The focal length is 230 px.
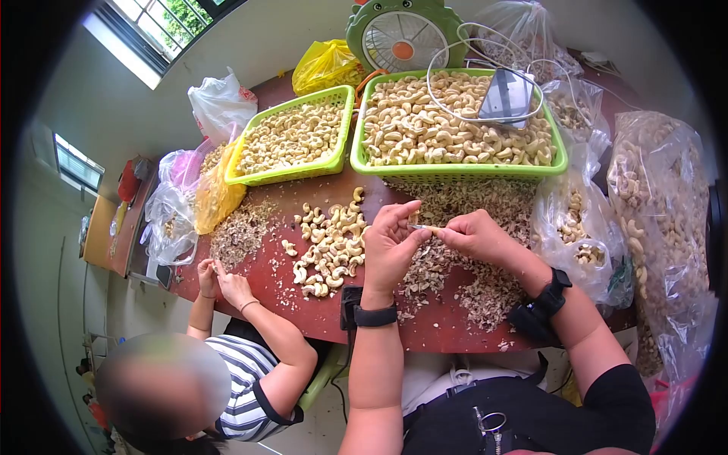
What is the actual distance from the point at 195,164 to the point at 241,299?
653 mm

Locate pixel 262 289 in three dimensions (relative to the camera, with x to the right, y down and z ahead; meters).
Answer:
(-0.226, 0.107, 0.443)

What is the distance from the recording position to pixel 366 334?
290 mm

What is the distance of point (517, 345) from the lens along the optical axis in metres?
0.28

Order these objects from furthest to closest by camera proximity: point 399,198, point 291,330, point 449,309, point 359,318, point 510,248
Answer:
point 399,198 > point 291,330 > point 449,309 > point 359,318 > point 510,248

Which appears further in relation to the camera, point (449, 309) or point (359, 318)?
point (449, 309)

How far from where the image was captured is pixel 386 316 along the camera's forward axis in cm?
29.0

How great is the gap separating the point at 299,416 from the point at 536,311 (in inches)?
18.00

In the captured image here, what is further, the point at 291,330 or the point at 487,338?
the point at 291,330

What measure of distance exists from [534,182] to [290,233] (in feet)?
1.56

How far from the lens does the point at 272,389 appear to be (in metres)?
0.30

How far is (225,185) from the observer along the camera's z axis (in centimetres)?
49.9

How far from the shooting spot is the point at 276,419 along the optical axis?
11.16 inches

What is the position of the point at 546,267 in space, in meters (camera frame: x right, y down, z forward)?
(0.227, 0.037, 0.237)

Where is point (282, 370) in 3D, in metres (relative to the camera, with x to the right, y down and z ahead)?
(-0.150, 0.226, 0.334)

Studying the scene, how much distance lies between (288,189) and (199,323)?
406 mm

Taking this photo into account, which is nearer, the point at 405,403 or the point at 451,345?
the point at 451,345

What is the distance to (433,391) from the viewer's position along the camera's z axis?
1.122 ft

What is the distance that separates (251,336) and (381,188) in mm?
443

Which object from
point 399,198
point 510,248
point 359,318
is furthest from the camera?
point 399,198

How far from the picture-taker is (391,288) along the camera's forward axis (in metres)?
0.29

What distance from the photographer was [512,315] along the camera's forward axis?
277 millimetres

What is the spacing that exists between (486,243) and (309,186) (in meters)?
0.38
